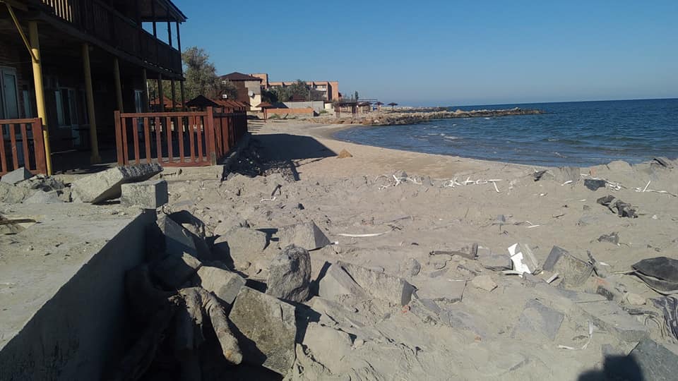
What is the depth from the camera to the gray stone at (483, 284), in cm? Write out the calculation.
Edges: (472, 278), (497, 286)
Physical size across the line of sight ≈ 26.7 cm
Size in pixels = √((497 - 472)² + (286 - 278)²) = 26 px
Focal length ≈ 490 px
Distance from the camera = focal length × physical size / size in pixels = 490 × 26.7 / 26 = 503.2 cm
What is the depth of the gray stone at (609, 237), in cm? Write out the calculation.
Edges: (597, 238), (618, 242)
Physical size across the line of sight ≈ 28.0 cm
Size in pixels = √((618 - 597)² + (242 - 238)²) = 21 px
Distance from the camera = focal length × physical size / size in pixels = 490 × 28.0 / 21 = 653.3 cm
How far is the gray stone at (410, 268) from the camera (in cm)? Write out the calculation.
Edges: (401, 267), (421, 267)
Physical size across the line of sight ≈ 22.5 cm
Size in pixels = 421 - 401 = 20 px
Distance from the camera = focal length × physical size / size in pixels = 490 × 22.5 / 20 = 551.2 cm
